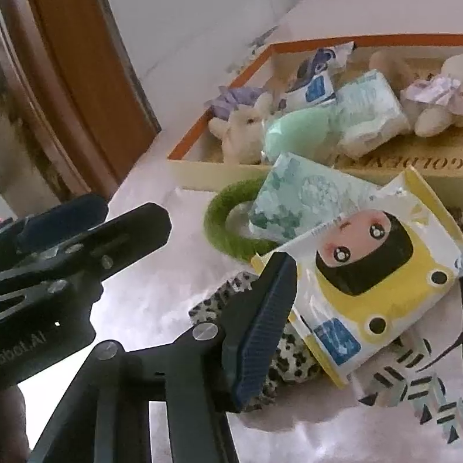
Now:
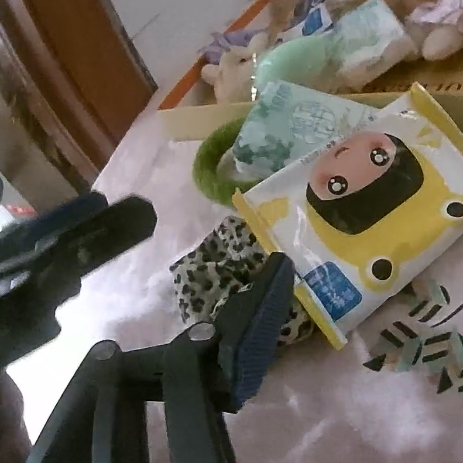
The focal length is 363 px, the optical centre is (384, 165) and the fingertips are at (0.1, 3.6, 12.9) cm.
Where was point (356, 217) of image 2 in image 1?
[357, 281]
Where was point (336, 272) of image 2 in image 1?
[340, 326]
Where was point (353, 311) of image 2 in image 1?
[353, 358]
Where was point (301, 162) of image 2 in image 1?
[311, 233]
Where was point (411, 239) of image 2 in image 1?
[401, 301]
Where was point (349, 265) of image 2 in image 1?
[350, 321]
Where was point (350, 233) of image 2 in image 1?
[351, 294]
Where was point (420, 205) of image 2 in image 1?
[409, 273]
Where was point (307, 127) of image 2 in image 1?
[314, 199]
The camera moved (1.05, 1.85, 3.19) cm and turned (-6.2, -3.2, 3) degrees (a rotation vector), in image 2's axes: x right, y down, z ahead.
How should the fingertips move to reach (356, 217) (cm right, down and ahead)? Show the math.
In image 1: (357, 281)
Lens distortion: small
Without the rotation = (357, 281) rotated by (6.2, 3.2, -3) degrees = (383, 239)
Disparity in x = 383 - 356 = 27 px
Pixels from centre = 383 - 384 = -1 px
Depth = (focal length * move right - pixels from centre * move ahead) / disparity = (363 * 1.05 - (-1) * 3.19) / 27 = (381.15 - (-3.19)) / 27 = 384.34 / 27 = 14.2 cm
Right of the camera = (x - centre x) * depth / focal length = (356 - 384) * 14.2 / 363 = -1.1 cm
Down from the camera = (y - centre y) * depth / focal length = (217 - 165) * 14.2 / 363 = 2.0 cm
From the fingertips = (right, down, depth) - fingertips = (-1.1, 2.0, 14.2) - (0.1, 3.6, 12.9) = (-1.2, -1.6, 1.3) cm
Between the fingers? no
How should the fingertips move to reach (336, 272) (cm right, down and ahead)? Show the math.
In image 1: (340, 326)
Lens distortion: significant, but it mostly cancels in the depth
Without the rotation = (340, 326) rotated by (6.2, 3.2, -3) degrees = (369, 282)
Disparity in x = 369 - 336 = 33 px
Pixels from centre = 369 - 384 = -15 px
Depth = (focal length * move right - pixels from centre * move ahead) / disparity = (363 * 1.05 - (-15) * 3.19) / 33 = (381.15 - (-47.85)) / 33 = 429 / 33 = 13.0 cm
Right of the camera ~ -1.8 cm
Down from the camera ~ 4.0 cm
From the fingertips = (right, down, depth) - fingertips = (-1.8, 4.0, 13.0) - (0.1, 3.6, 12.9) = (-1.9, 0.4, 0.1) cm
Between the fingers? yes
